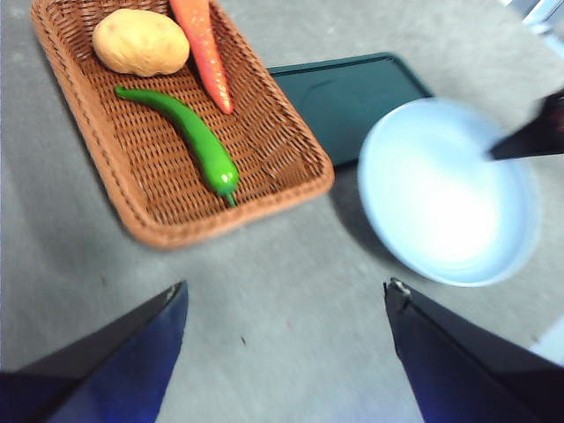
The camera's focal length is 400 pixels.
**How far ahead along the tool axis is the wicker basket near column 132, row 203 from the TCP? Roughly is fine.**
16 centimeters.

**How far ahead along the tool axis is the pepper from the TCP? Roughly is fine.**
26 centimeters.

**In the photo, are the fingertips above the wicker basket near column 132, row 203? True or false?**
False.

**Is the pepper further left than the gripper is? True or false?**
True.

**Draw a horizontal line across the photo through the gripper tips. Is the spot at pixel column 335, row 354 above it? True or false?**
False.

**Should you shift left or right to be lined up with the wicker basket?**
Left.

